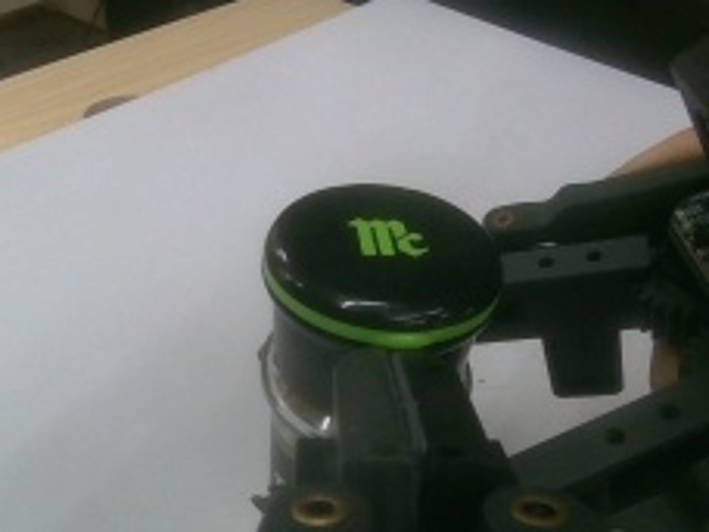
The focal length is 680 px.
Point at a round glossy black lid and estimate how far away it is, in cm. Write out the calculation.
Pixel: (380, 259)
Opposite edges: (265, 266), (499, 266)
Apparent span = 499 - 265 = 234 px
Actual span ~ 3.3 cm
Distance = focal length * actual span / apparent span = 680 * 3.3 / 234 = 9.6 cm
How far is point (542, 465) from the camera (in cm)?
10.2
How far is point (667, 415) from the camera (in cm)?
11.8
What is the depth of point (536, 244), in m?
0.16
